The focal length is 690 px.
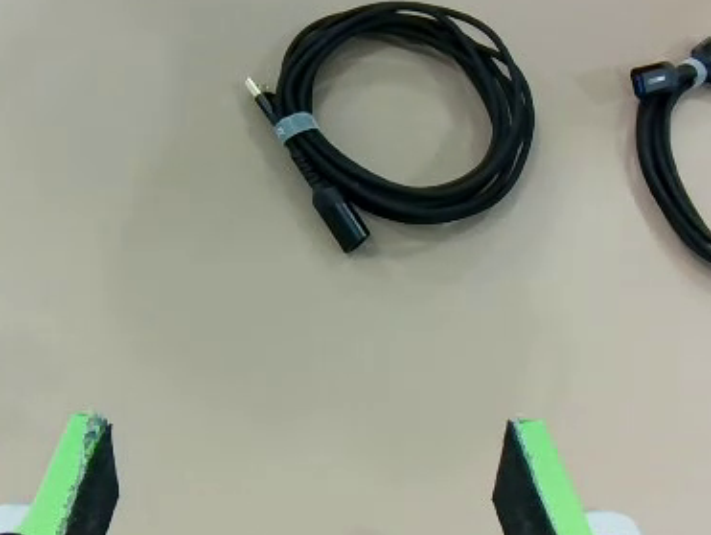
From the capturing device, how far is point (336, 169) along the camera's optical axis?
0.334m

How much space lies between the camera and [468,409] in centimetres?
32.1

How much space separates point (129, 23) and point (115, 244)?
13.6cm

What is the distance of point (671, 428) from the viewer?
33.1cm

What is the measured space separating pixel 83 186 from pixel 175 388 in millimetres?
114

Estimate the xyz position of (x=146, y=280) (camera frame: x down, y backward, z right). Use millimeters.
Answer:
(7, -322, -99)

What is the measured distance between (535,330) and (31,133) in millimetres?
282

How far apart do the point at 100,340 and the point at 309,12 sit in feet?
0.714

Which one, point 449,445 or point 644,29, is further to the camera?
point 644,29

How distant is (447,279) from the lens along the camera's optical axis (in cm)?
34.1

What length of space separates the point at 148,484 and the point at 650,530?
0.803ft

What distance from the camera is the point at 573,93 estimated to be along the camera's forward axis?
388 mm

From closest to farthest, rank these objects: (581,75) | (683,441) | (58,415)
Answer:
(58,415) < (683,441) < (581,75)

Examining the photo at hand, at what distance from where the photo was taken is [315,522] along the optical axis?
0.296 m

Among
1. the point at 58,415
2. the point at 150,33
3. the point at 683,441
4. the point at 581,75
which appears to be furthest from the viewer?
the point at 581,75

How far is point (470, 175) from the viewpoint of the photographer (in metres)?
0.342

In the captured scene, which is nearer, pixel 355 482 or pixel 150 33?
pixel 355 482

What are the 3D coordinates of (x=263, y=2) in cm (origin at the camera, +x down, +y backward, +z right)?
(-15.4, -38.2, -5.2)

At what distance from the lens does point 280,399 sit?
1.024ft

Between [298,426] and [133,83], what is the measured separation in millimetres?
202

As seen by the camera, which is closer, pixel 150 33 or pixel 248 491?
pixel 248 491

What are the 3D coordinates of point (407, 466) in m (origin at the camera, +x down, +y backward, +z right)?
(0.091, -0.309, 0.025)

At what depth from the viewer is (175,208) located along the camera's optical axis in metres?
0.335
